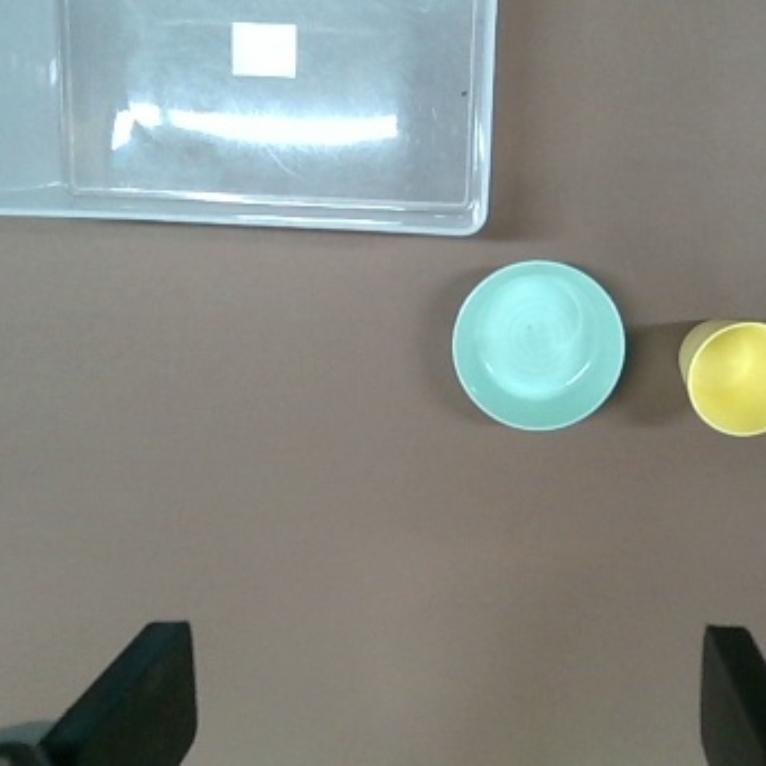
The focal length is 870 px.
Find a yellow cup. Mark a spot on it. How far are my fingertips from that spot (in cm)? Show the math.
Where the fingertips would meet: at (447, 678), depth ≈ 16.4 cm
Yellow cup: at (742, 368), depth ≈ 61.4 cm
Ahead = object depth − fingertip depth = 61.4 − 16.4 = 45.0 cm
Right of the fingertips ≈ 18.0 cm
Down from the fingertips ≈ -4.9 cm
Straight-line distance = √(ahead² + right² + down²) = √(45.0² + 18.0² + (-4.9)²) = 48.7 cm
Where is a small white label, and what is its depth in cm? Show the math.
Location: (263, 48)
Edges: (231, 50), (296, 50)
Size in pixels = 296 − 231 = 65 px
True size ≈ 4.6 cm
Depth = focal length × true size ÷ size in pixels = 870 × 4.6 ÷ 65 = 61.6 cm
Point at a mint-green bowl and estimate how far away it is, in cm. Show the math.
Location: (536, 341)
Edges: (453, 344), (623, 344)
Size in pixels = 623 − 453 = 170 px
True size ≈ 12.2 cm
Depth = focal length × true size ÷ size in pixels = 870 × 12.2 ÷ 170 = 62.4 cm
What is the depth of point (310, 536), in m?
0.675
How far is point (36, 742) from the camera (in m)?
0.114
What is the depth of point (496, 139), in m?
0.623
